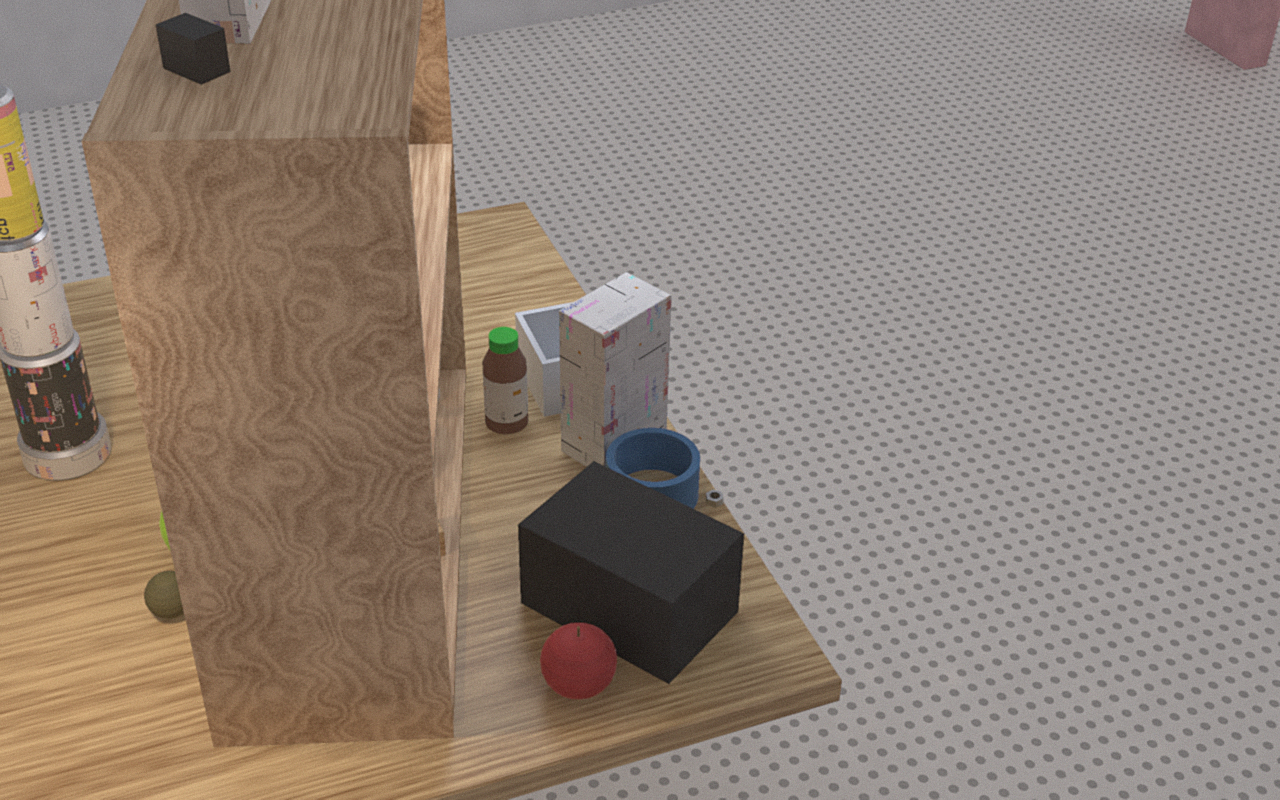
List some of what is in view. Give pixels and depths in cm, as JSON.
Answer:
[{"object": "can", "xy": [32, 298], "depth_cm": 143.6}, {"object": "box", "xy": [631, 568], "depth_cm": 133.1}]

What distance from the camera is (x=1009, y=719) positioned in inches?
92.80

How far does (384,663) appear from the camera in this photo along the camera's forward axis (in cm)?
124.7

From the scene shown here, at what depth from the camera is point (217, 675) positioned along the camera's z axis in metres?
1.243

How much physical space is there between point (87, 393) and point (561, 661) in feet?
1.855

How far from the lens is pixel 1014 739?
7.633 ft

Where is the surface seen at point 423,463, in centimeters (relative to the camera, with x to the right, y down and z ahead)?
(-15.5, 4.5, 112.8)

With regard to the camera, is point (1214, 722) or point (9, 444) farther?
point (1214, 722)

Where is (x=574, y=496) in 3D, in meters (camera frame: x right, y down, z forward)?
(-0.058, 0.086, 1.404)

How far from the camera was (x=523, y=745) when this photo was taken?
1301mm

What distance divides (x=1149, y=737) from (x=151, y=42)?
5.983 feet

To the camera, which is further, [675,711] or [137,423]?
[137,423]

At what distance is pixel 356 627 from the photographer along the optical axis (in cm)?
122.1

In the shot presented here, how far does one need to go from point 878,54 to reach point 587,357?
2928 mm

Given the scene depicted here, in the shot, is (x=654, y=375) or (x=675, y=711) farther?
(x=654, y=375)

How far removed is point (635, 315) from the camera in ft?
4.915

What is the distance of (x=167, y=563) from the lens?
57.71 inches

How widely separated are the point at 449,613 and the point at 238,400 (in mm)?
389
